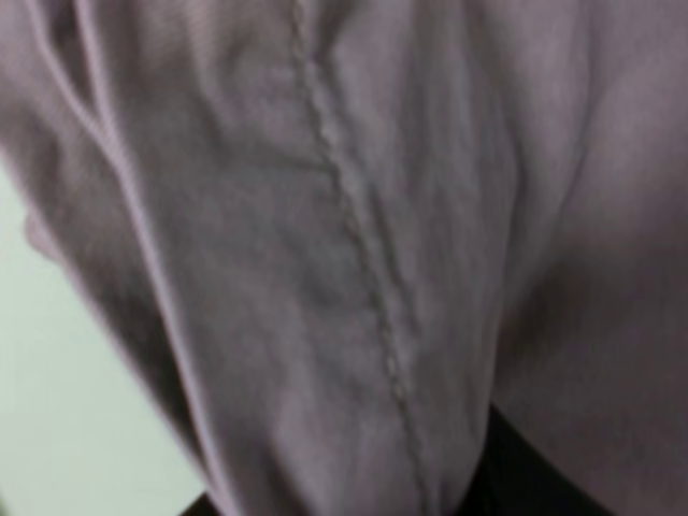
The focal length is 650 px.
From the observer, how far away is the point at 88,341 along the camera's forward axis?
245mm

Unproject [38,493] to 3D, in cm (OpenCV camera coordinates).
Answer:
(-12.6, 9.9, 27.3)

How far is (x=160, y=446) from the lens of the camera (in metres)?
0.257

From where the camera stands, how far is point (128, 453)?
26.0 cm

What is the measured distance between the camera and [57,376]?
253 millimetres

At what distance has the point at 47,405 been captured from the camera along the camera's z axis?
0.846ft

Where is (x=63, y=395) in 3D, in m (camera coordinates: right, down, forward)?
(-0.108, 0.054, 0.255)

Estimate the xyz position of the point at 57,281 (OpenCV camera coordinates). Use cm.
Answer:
(-10.4, 1.0, 23.9)

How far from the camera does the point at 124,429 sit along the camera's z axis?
25.6 centimetres

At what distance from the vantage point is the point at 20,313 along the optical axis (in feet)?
0.807

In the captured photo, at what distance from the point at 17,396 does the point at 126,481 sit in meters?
0.054

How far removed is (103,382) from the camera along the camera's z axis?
251 mm

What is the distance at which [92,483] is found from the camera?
0.267 m
